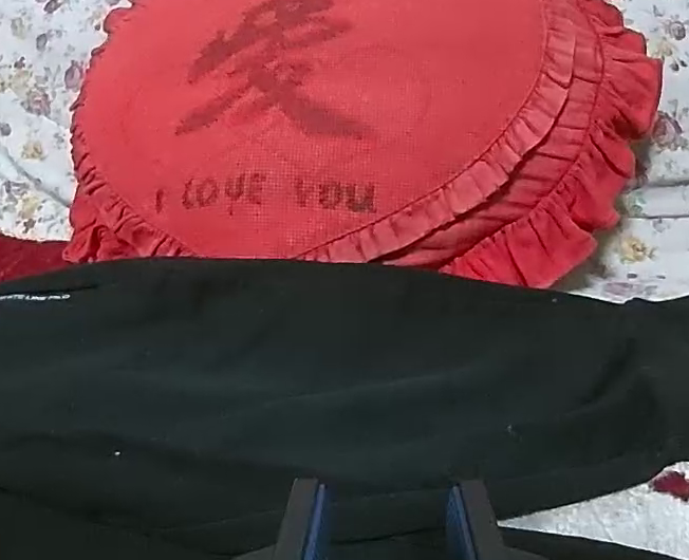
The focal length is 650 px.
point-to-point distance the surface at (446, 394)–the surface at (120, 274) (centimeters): 19
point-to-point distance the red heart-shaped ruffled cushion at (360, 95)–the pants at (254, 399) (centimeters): 20
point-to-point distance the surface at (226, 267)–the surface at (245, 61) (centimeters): 14
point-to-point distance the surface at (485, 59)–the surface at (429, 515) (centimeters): 28
